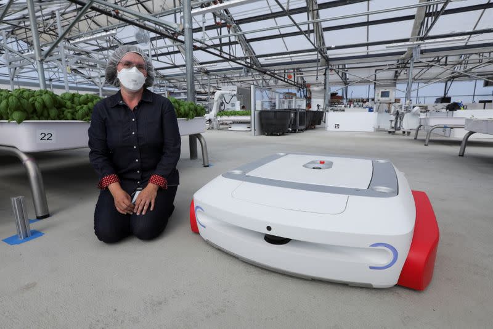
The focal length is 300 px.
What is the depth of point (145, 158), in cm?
206.1
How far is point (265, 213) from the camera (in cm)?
148.3
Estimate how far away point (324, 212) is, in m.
1.435
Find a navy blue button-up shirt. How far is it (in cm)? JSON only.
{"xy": [135, 140], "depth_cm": 199.2}
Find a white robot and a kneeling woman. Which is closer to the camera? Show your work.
White robot: pixel (321, 220), depth: about 140.0 cm
Kneeling woman: pixel (133, 151), depth: about 202.2 cm
Depths: 140.0 < 202.2
Closer to the camera: white robot
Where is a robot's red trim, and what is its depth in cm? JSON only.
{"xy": [421, 246], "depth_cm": 138.7}
